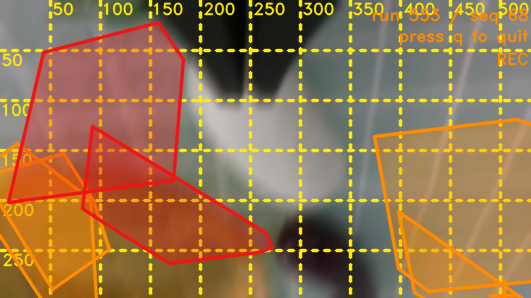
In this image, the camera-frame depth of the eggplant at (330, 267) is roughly 0.327m.
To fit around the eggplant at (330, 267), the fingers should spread 0.040m.
